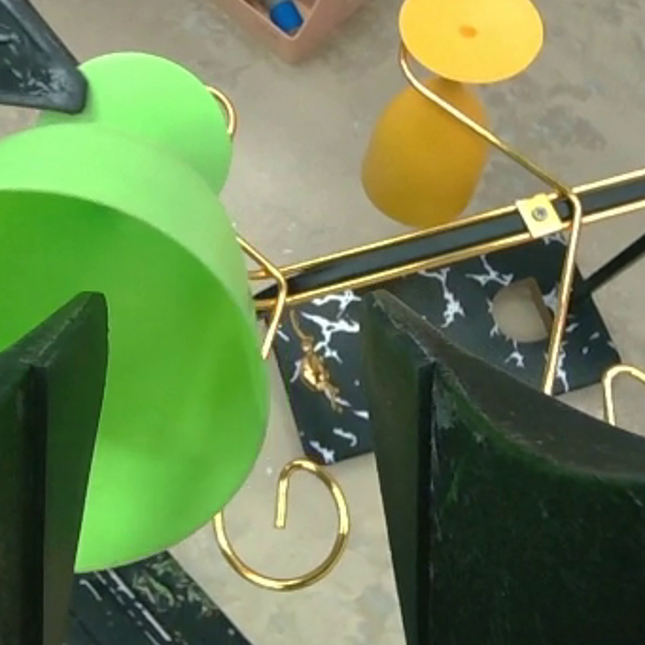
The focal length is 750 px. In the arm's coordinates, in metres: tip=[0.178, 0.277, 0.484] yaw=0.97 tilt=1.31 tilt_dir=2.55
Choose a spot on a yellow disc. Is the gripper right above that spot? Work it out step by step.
Yellow disc: at (471, 27)
Where the gripper would land: (232, 304)
Offset right in the image ≈ 0.118 m
Offset up in the image ≈ 0.210 m
Image right, in the arm's axes = (cos(yaw), sin(yaw)) = (cos(0.97), sin(0.97)) = (0.565, 0.825)
Image up, in the arm's axes = (-sin(yaw), cos(yaw)) = (-0.825, 0.565)
Move = offset right × image right + offset up × image up = 0.118 × (0.565, 0.825) + 0.210 × (-0.825, 0.565) = (-0.107, 0.216) m
Goal = tip + move = (0.178, 0.277) + (-0.107, 0.216) = (0.071, 0.493) m
Distance to move = √((-0.107)² + 0.216²) = 0.241 m
Lined up (within 0.02 m)? 0.241 ≥ 0.02, so no
